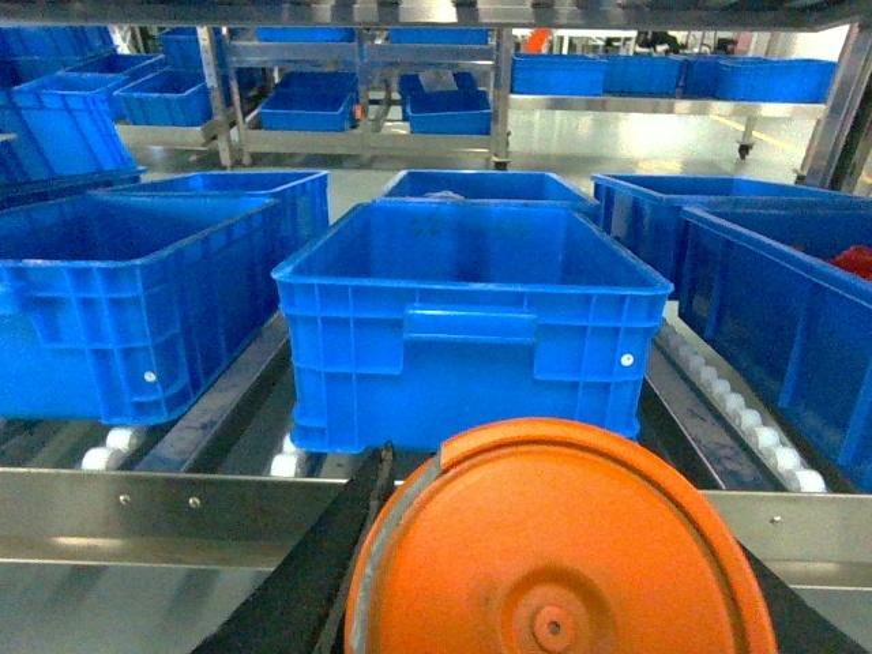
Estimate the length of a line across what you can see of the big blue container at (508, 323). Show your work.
Real size: about 29.8 cm
Edge pixels: (289, 327), (659, 321)
Apparent size = sqrt((659 - 289)^2 + (327 - 321)^2) = 370 px
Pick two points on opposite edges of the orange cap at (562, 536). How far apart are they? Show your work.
Real size: about 4.3 cm
Edge pixels: (368, 536), (730, 536)
Apparent size = 730 - 368 = 362 px
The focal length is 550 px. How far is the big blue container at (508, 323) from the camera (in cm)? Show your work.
Distance from the camera = focal length * real size / apparent size = 550 * 29.8 / 370 = 44.3 cm
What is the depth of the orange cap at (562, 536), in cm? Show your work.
Distance from the camera = focal length * real size / apparent size = 550 * 4.3 / 362 = 6.5 cm
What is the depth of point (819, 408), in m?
0.530
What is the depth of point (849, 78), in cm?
84.4
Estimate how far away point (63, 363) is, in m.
0.499
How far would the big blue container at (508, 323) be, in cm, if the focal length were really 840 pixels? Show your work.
Distance from the camera = focal length * real size / apparent size = 840 * 29.8 / 370 = 67.7 cm
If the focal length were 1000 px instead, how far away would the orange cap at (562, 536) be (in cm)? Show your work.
Distance from the camera = focal length * real size / apparent size = 1000 * 4.3 / 362 = 11.9 cm
